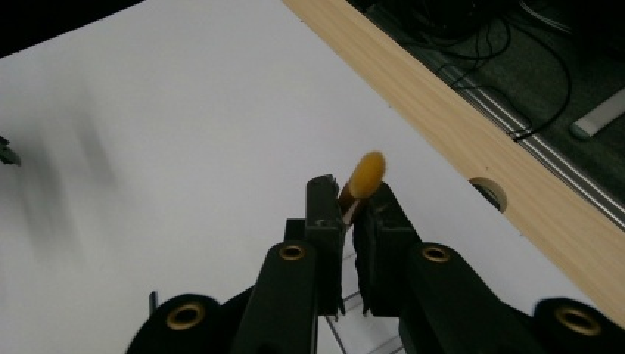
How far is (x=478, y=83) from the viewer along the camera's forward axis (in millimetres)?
1264

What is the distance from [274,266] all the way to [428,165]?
1.059 feet

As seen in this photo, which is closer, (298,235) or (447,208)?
(298,235)

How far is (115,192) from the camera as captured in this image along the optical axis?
37.2cm

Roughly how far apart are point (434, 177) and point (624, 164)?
3.747 feet

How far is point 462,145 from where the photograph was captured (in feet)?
1.287

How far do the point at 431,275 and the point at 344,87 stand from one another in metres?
0.379

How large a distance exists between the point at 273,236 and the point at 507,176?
0.908 feet

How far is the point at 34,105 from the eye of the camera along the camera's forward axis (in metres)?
0.446

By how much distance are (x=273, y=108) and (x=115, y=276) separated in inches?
10.12

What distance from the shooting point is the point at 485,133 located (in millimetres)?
397

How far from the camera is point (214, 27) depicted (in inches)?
19.42

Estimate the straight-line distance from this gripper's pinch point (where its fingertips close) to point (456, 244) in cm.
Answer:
25.1

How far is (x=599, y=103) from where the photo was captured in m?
1.174

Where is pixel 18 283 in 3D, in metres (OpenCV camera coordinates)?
(-0.305, 0.111, 0.330)

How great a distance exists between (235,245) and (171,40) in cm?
34.8

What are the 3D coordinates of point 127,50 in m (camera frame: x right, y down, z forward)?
(-0.281, -0.192, 0.485)

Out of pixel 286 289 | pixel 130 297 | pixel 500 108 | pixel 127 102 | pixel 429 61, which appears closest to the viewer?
pixel 286 289

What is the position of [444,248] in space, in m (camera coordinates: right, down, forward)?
(0.029, 0.016, 0.071)

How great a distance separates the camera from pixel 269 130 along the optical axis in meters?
0.395

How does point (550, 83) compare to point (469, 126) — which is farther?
point (550, 83)

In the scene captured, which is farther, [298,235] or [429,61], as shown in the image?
[429,61]

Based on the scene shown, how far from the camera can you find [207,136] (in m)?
0.399

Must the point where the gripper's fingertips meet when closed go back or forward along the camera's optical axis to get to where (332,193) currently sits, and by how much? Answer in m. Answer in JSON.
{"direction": "back", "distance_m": 0.019}

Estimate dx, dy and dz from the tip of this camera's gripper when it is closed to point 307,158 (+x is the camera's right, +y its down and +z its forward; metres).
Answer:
(-0.014, -0.028, 0.260)

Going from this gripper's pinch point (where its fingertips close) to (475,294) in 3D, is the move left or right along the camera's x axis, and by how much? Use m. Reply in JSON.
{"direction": "right", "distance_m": 0.021}

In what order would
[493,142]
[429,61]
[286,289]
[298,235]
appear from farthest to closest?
1. [429,61]
2. [493,142]
3. [298,235]
4. [286,289]
